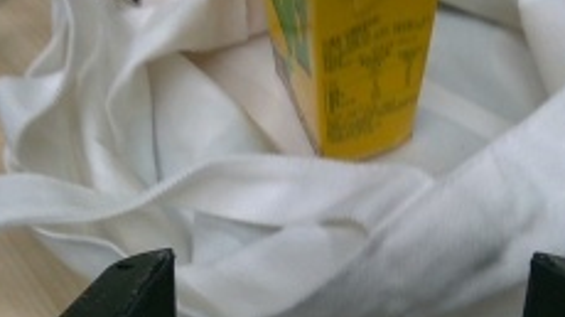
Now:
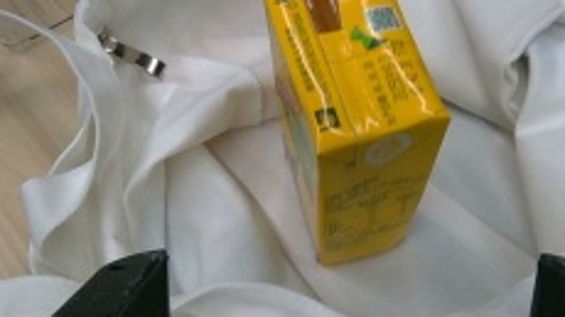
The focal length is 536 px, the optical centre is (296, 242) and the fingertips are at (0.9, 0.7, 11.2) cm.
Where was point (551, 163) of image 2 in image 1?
[561, 22]
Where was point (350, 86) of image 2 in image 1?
out of view
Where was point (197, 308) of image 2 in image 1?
[192, 196]
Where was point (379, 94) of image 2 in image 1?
out of view
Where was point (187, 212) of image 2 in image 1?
[177, 130]
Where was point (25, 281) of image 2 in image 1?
[0, 180]
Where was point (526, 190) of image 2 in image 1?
[537, 58]
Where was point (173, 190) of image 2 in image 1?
[160, 108]
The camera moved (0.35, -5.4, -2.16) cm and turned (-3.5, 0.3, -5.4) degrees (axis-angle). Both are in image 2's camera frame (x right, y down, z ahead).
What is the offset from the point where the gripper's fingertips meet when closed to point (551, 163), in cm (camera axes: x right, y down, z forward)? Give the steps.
Match in image 1: (561, 22)
Lens distortion: small
With the camera's turn undone = (561, 22) rotated by (3.5, -0.3, 5.4) degrees = (586, 10)
Disparity in y = 10 - 163 = -153 px
Pixels from centre = 10 - 242 = -232 px
Depth = (focal length × move down - pixels from centre × move ahead) / disparity = (536 × (-5.4) - (-232) × (-2.16)) / (-153) = (-2894.4 - 501.12) / (-153) = -3395.52 / (-153) = 22.2 cm
Right of the camera = (x - centre x) × depth / focal length = (551 - 296) × 22.2 / 536 = 10.6 cm
Down from the camera = (y - centre y) × depth / focal length = (163 - 242) × 22.2 / 536 = -3.3 cm
From the fingertips = (right, down, depth) - fingertips = (10.6, -3.3, 22.2) - (0.9, 0.7, 11.2) = (9.7, -4.0, 11.0) cm
Between the fingers? no
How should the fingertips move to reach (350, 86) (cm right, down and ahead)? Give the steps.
Match in image 1: out of view, so can't triangulate
Depth ≈ 15.6 cm
Right of the camera = (x - centre x) × depth / focal length = (350 - 296) × 15.6 / 536 = 1.6 cm
Down from the camera = (y - centre y) × depth / focal length = (86 - 242) × 15.6 / 536 = -4.5 cm
From the fingertips = (right, down, depth) - fingertips = (1.6, -4.5, 15.6) - (0.9, 0.7, 11.2) = (0.7, -5.2, 4.4) cm
Between the fingers? no
